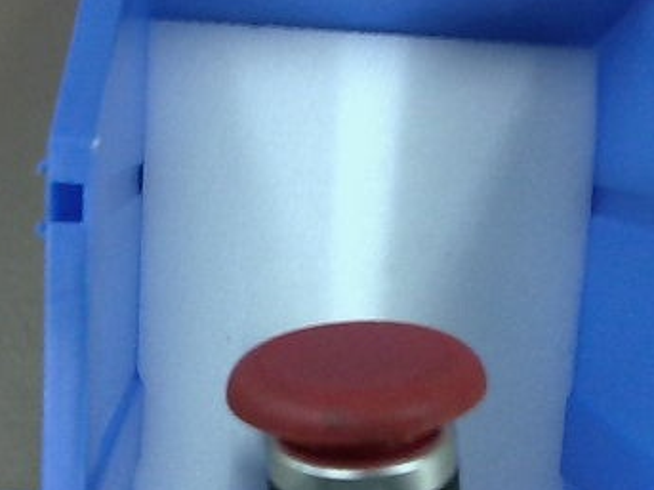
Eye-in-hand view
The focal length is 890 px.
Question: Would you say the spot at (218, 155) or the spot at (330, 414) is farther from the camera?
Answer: the spot at (218, 155)

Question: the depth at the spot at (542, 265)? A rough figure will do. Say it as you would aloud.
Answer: thirty-five centimetres

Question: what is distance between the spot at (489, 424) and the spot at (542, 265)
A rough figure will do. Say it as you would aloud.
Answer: seven centimetres

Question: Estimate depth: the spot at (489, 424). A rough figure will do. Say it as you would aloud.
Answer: thirty-six centimetres

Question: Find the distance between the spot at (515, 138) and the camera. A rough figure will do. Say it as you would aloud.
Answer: thirty-four centimetres

